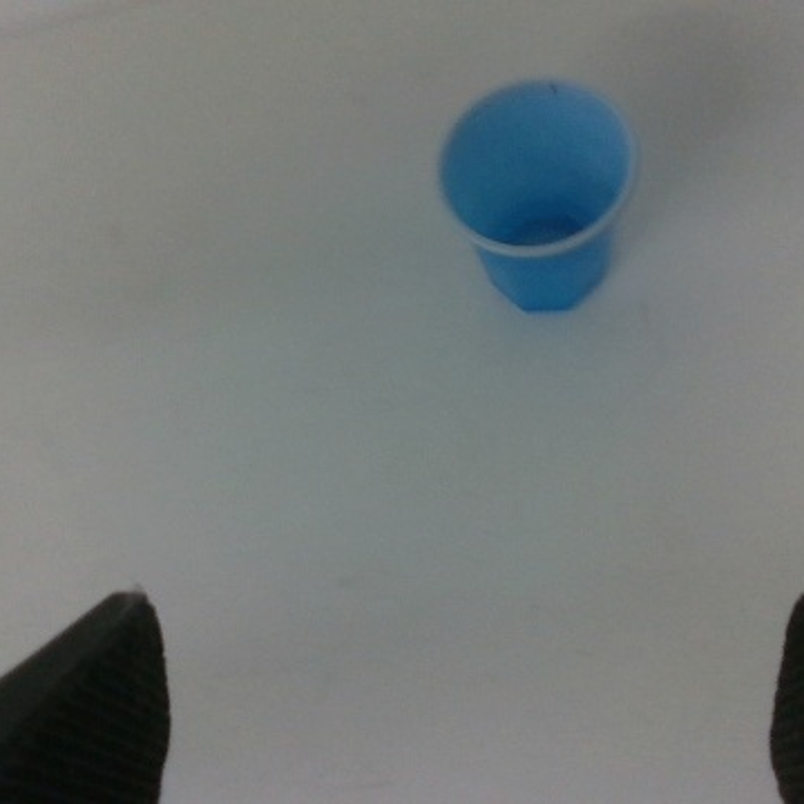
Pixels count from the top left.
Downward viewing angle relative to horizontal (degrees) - 66°
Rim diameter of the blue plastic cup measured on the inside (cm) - 6.3 centimetres
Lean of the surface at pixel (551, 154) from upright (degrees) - 7°
